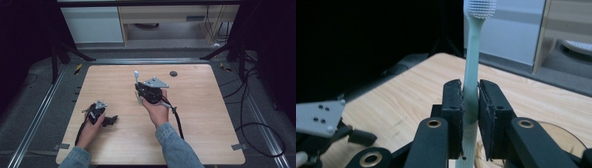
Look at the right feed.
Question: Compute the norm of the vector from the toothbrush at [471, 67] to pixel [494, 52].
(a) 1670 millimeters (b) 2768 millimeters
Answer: a

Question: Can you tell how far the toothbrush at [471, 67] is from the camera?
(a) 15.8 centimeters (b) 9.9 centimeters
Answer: b

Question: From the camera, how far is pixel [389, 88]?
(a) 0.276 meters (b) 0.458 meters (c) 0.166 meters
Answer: b

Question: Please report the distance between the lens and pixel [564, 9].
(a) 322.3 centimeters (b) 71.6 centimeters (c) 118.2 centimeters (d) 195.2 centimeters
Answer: c

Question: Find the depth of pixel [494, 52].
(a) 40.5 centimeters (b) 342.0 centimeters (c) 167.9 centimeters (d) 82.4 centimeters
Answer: c

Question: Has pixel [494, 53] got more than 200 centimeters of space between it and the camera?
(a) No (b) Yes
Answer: a

